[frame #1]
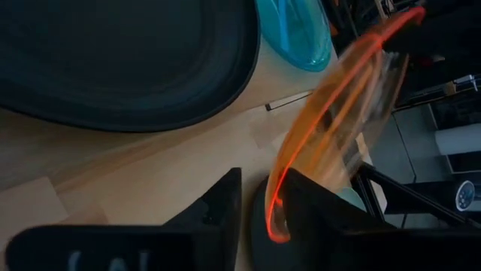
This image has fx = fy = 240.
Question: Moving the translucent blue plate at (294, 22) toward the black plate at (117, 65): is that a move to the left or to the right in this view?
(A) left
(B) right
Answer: A

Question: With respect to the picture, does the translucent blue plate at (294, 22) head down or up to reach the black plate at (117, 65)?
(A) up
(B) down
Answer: B

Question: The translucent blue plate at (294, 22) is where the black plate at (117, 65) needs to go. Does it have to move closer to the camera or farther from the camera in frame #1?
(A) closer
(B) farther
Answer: B

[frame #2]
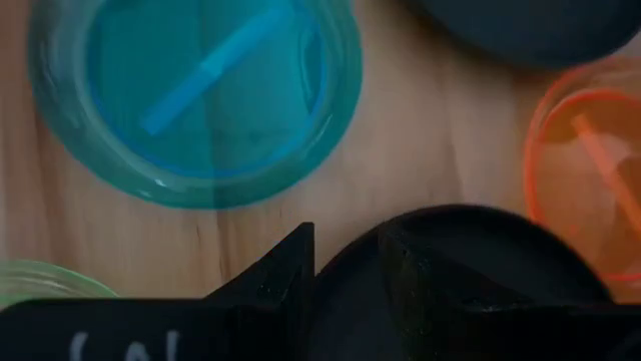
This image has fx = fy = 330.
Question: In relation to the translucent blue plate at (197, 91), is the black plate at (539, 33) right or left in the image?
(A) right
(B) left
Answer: A

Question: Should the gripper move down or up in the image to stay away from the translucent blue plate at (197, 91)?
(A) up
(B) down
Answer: B

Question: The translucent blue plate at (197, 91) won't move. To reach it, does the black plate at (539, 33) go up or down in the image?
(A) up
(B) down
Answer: B

